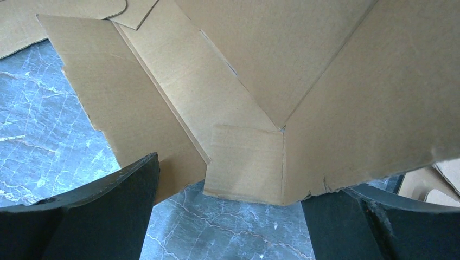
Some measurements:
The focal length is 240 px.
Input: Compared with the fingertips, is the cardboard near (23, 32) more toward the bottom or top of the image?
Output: Top
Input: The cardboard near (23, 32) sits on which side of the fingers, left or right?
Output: Left
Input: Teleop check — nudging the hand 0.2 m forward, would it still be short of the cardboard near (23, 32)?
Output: No
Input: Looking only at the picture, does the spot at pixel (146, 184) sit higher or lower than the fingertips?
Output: Lower
